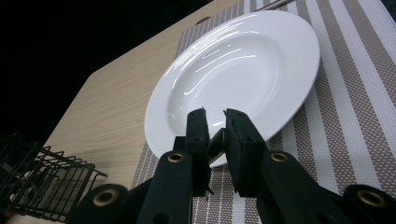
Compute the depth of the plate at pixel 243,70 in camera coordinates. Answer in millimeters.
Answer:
~254 mm.
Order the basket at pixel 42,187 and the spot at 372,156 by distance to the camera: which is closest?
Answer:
The spot at 372,156.
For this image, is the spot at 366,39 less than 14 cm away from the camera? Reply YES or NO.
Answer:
NO.
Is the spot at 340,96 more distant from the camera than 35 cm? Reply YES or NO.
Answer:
NO.
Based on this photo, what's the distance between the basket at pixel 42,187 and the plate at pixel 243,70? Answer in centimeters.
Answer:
~46.1 cm.
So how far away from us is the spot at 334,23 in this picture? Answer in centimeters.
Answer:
~21.9 cm.
